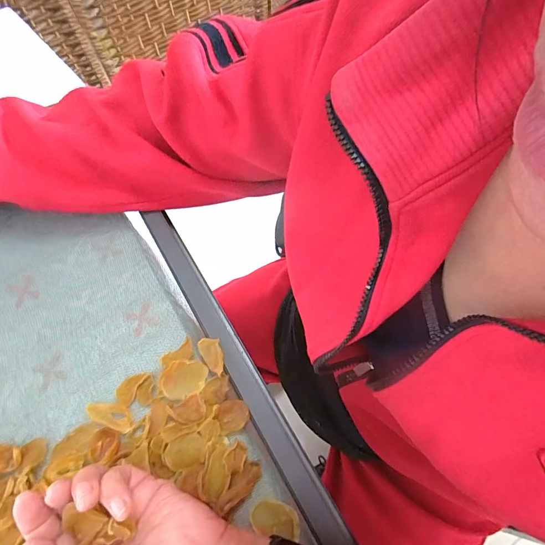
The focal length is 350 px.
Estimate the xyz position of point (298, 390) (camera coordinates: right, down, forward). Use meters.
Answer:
(0.034, 0.158, 0.467)

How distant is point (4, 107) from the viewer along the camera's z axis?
31.7 cm

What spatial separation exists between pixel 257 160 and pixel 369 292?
14.0 cm

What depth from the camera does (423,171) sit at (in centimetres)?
17.3

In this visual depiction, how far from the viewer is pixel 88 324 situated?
310mm

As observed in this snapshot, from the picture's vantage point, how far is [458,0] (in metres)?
0.14

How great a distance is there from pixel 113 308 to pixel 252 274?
0.989 feet

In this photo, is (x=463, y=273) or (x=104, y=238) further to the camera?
(x=104, y=238)

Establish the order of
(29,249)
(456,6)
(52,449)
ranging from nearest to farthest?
(456,6), (52,449), (29,249)

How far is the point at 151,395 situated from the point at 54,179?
0.691 ft

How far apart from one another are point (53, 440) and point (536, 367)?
0.33 meters

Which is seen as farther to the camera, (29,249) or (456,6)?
(29,249)

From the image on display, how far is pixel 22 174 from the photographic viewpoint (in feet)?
1.02

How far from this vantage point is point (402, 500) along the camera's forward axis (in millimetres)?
445

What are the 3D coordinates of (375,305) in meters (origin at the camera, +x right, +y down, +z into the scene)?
(0.064, 0.020, 0.216)

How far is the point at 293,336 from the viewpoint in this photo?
17.52 inches

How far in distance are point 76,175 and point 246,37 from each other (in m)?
0.19

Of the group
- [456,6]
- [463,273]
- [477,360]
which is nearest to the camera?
[456,6]

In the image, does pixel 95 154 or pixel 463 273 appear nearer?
pixel 463 273

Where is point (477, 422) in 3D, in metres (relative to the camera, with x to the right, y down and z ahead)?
(0.114, 0.084, 0.194)

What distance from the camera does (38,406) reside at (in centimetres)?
28.6

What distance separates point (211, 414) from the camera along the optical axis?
26.9 cm

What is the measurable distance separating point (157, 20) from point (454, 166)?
0.94 metres
